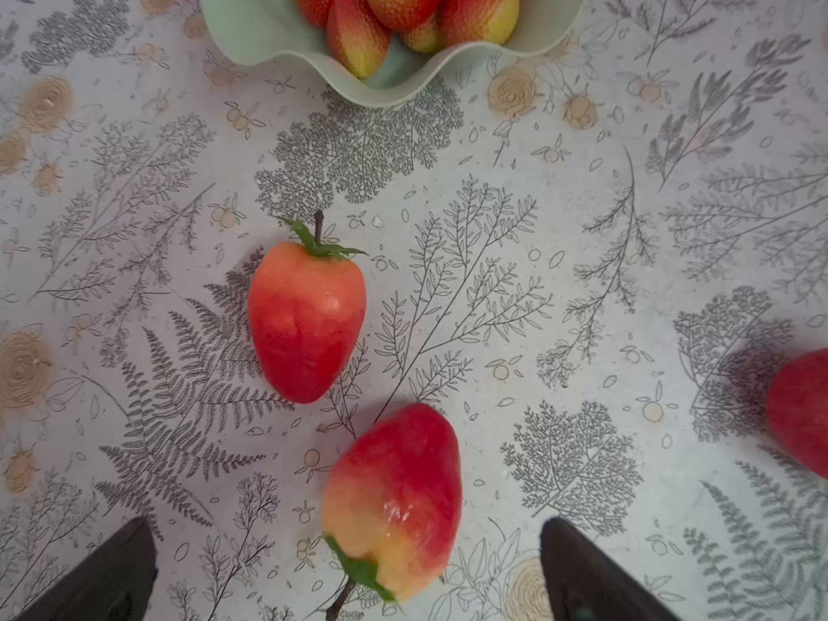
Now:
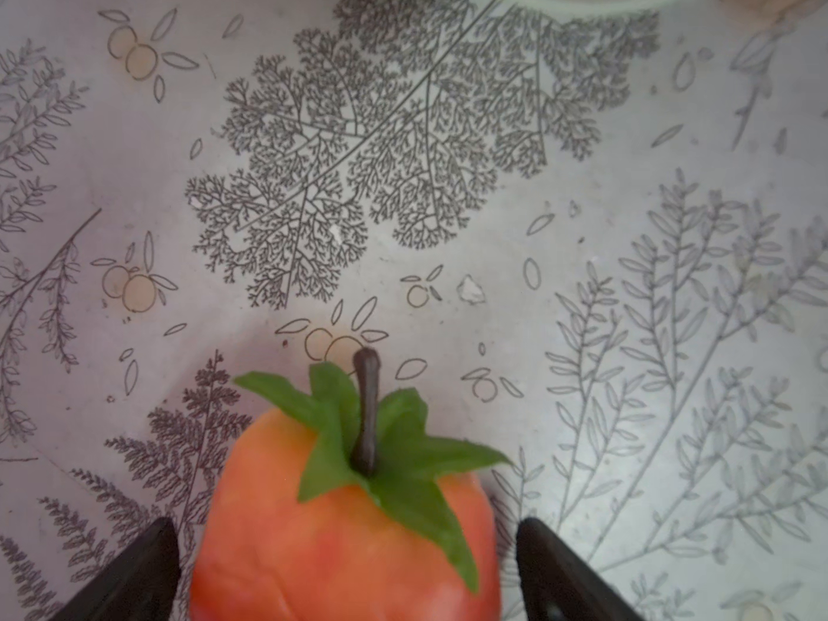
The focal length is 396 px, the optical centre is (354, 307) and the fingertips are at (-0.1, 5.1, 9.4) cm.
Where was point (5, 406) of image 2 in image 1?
[158, 268]
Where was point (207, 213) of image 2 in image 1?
[263, 186]
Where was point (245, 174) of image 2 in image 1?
[282, 170]
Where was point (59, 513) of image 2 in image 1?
[177, 318]
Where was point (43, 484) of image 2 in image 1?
[171, 304]
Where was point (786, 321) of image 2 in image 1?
[515, 238]
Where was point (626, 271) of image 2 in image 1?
[446, 215]
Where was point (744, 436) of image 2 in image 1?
[496, 288]
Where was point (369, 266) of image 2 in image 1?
[333, 210]
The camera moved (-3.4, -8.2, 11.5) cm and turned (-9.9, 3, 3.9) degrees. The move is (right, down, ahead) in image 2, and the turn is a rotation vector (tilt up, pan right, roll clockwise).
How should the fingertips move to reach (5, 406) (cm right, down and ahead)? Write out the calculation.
In image 1: (158, 268)
Lens distortion: small
Without the rotation = (158, 268) rotated by (9.9, -3, -3.9) degrees = (120, 210)
Parallax in y = 210 − 406 = -196 px
Pixels from centre = 210 − 307 = -97 px
Depth = (focal length × move down − pixels from centre × move ahead) / parallax = (396 × (-8.2) − (-97) × 11.5) / (-196) = (-3247.2 − (-1115.5)) / (-196) = -2131.7 / (-196) = 10.9 cm
Right of the camera ≈ -9.6 cm
Down from the camera ≈ 2.5 cm
Offset = (right, down, depth) − fingertips = (-9.6, 2.5, 10.9) − (-0.1, 5.1, 9.4) = (-9.5, -2.6, 1.5) cm
Between the fingers? no
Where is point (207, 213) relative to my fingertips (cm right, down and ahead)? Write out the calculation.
In image 1: (263, 186)
Lens distortion: small, but non-square pixels can throw off triangulation
Depth ≈ 11.1 cm
Right of the camera = (x − centre x) × depth / focal length = (207 − 354) × 11.1 / 396 = -4.1 cm
Down from the camera = (y − centre y) × depth / focal length = (213 − 307) × 11.1 / 396 = -2.6 cm
Offset = (right, down, depth) − fingertips = (-4.1, -2.6, 11.1) − (-0.1, 5.1, 9.4) = (-4.0, -7.7, 1.7) cm
Between the fingers? no
